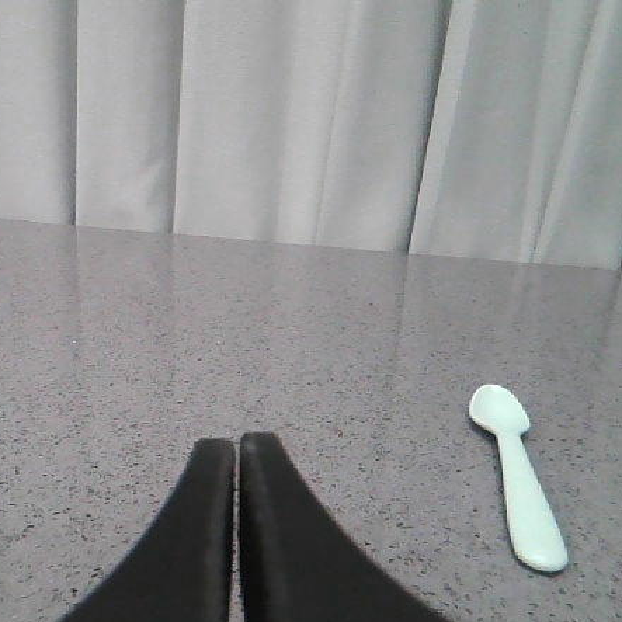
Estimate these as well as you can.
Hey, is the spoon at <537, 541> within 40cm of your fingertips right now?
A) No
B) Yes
B
